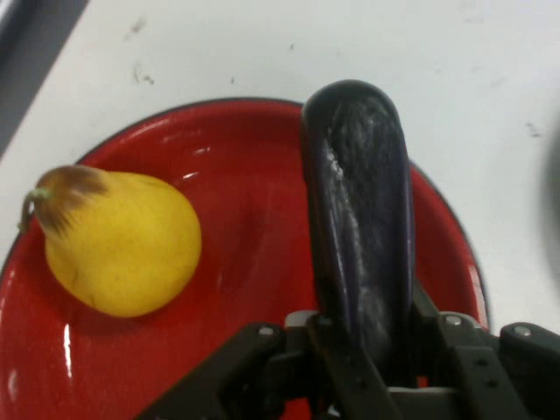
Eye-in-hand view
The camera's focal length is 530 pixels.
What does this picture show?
A black gripper holds a shiny dark purple object, which looks like an eggplant, over a red plate with a yellow pear-like fruit on it.
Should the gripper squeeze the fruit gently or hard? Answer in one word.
Gently
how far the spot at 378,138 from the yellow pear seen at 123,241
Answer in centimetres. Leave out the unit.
14.8
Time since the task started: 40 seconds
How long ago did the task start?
40 seconds ago
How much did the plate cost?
I can't tell the plate's price from a photo.
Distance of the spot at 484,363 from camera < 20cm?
Yep
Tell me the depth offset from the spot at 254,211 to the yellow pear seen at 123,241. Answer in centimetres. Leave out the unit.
-5.8
